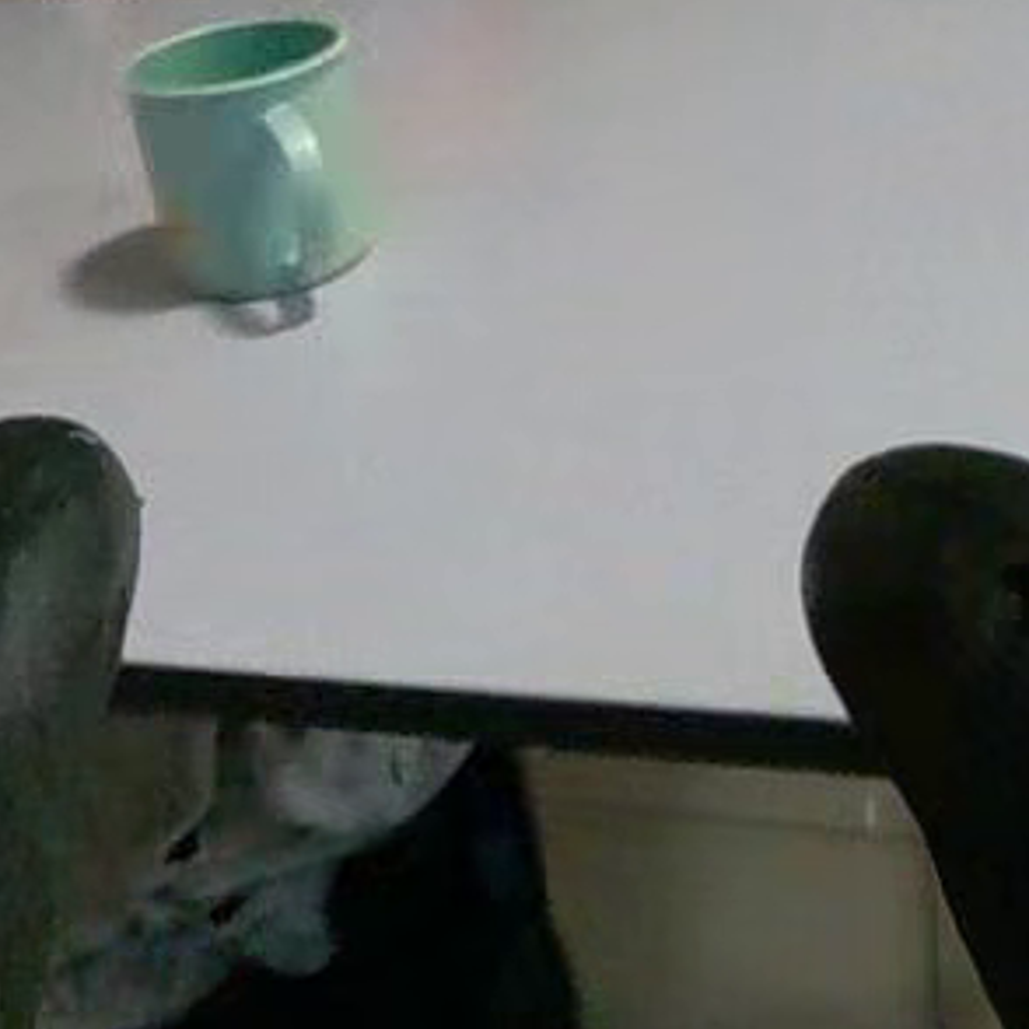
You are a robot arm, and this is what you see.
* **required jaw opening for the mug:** 68 mm
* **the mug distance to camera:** 440 mm
